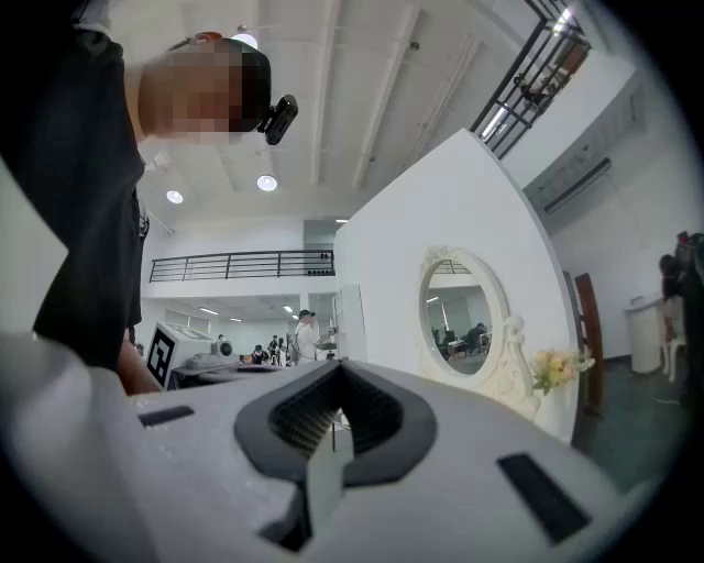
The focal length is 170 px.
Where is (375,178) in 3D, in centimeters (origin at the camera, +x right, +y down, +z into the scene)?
(84.9, -313.8, 464.2)

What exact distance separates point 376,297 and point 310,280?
8.726 feet

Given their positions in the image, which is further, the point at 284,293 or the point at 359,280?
the point at 284,293

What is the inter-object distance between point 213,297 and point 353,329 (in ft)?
13.301

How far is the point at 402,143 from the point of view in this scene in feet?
11.930

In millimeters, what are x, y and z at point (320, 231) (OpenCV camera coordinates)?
(-830, -1464, 4857)

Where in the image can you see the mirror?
(459, 324)

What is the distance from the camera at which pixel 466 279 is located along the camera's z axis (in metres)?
0.677

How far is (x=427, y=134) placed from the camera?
3.239 metres

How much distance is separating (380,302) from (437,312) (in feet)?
2.634

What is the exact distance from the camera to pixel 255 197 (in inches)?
182.88

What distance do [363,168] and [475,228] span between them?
472.0 centimetres

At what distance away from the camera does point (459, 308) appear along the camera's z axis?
2.463ft

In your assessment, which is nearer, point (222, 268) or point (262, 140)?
point (262, 140)

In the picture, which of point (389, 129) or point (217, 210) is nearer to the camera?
point (389, 129)

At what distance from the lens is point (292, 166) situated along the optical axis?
398.7 centimetres

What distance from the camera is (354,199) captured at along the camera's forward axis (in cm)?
505.6

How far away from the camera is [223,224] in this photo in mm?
4299
